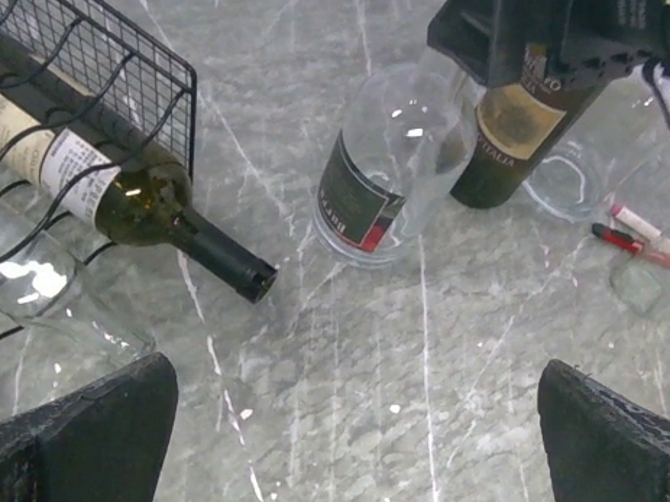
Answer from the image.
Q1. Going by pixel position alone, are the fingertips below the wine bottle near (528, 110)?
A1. yes

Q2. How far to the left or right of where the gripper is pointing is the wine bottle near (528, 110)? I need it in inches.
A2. right by 4.5 inches

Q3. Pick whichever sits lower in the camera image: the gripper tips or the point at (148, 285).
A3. the gripper tips

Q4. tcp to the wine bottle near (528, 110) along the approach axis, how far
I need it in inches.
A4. 12.8 inches

